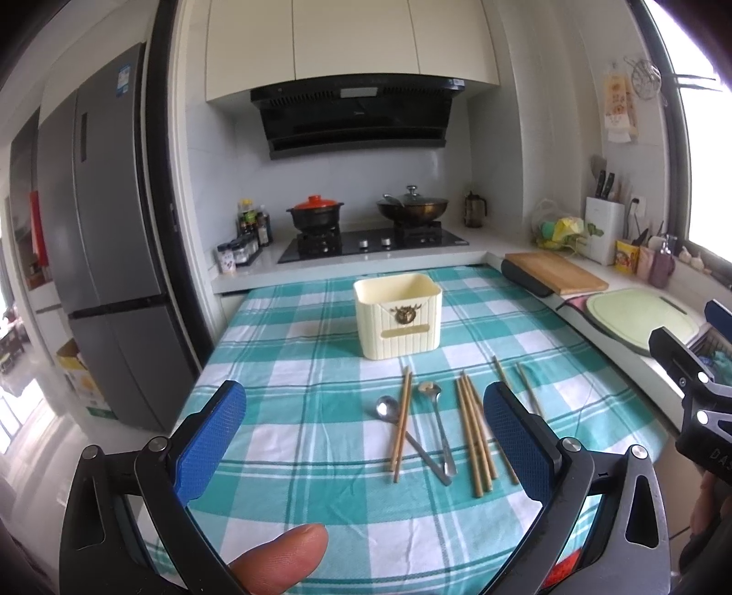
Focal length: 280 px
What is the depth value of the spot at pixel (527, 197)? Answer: Approx. 98.3 cm
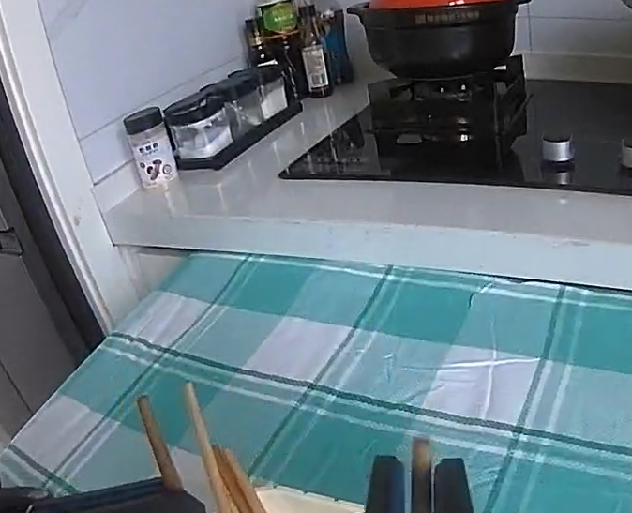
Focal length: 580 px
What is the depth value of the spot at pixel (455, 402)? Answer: Approx. 41.5 cm
